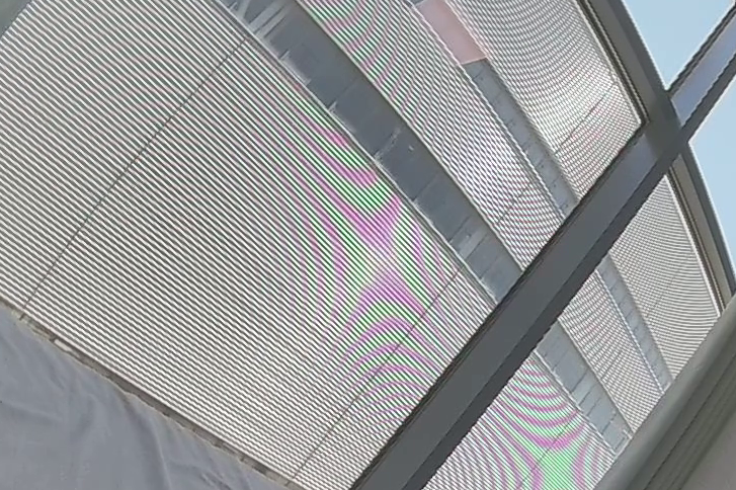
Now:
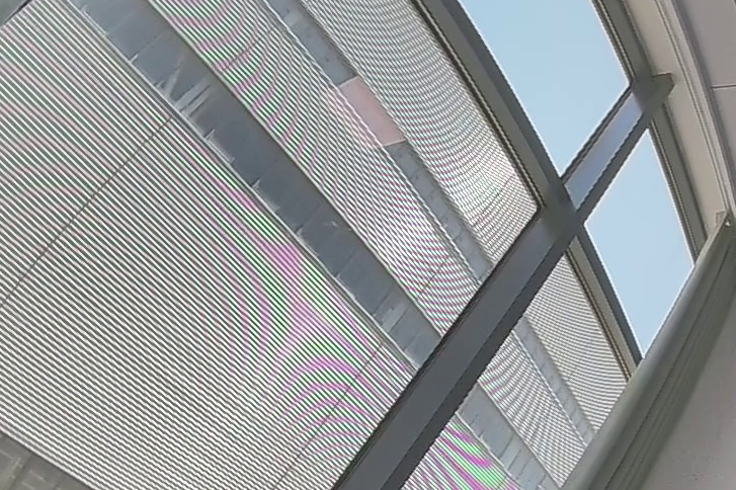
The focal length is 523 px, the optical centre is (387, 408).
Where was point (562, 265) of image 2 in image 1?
[661, 188]
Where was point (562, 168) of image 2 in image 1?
[668, 83]
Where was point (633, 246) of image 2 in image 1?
[734, 170]
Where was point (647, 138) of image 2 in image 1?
out of view
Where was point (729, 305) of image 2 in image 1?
out of view
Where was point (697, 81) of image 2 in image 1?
out of view
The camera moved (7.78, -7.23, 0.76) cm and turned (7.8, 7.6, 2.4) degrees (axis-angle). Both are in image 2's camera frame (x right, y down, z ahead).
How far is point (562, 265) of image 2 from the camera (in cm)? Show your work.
Match in image 1: (661, 188)
Lens distortion: too large to triangulate
Depth by eye ≈ 181.6 cm
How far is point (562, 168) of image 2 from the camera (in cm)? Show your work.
Match in image 1: (668, 83)
Lens distortion: too large to triangulate
Depth by eye ≈ 178.1 cm
